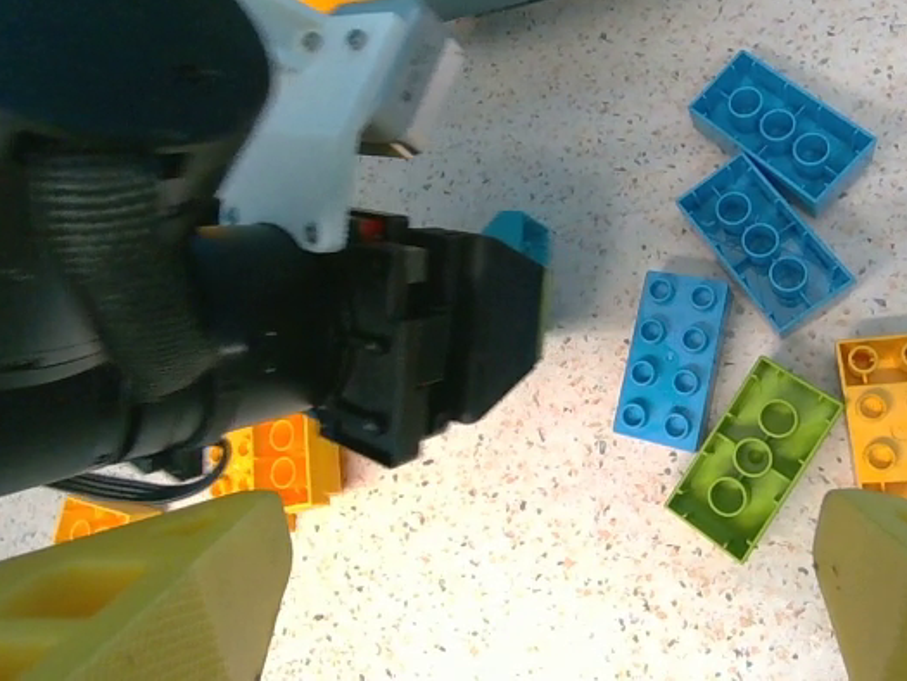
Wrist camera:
Query: Would a rule saying the gripper must be to the right of the yellow lego at column 900, row 417, in the camera's view, be satisfied?
Result: no
Query: Someone directly in front of the camera, looking back at it, wants to face the yellow lego at column 900, row 417. Should they turn right or left?
Result: left
